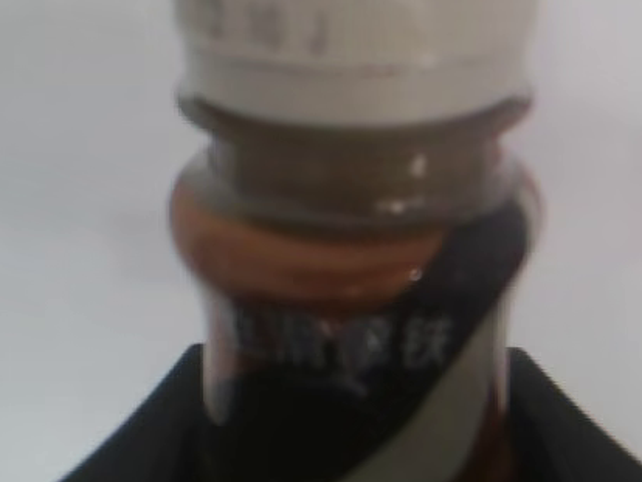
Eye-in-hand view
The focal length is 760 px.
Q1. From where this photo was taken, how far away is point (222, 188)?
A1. Around 18.3 centimeters.

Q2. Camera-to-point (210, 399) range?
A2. Around 10.2 centimeters.

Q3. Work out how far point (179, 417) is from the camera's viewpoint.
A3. Around 9.6 centimeters.

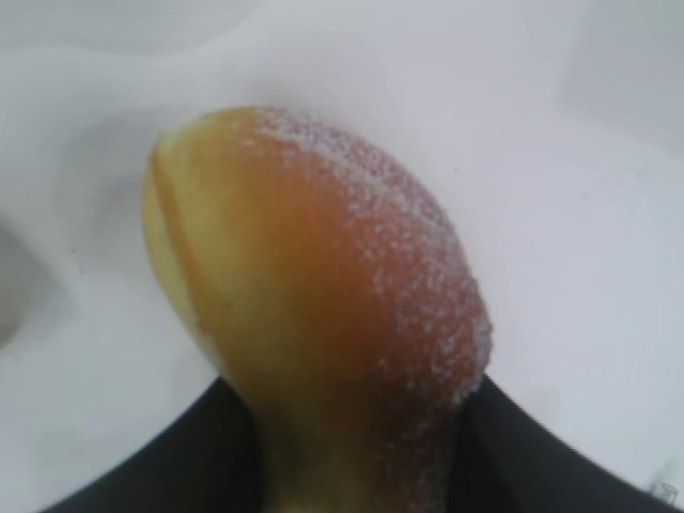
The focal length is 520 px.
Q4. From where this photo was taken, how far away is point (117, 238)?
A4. Around 12.6 centimeters.

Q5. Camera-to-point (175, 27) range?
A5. Around 11.9 centimeters.

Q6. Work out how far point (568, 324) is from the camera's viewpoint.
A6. Around 16.4 centimeters.

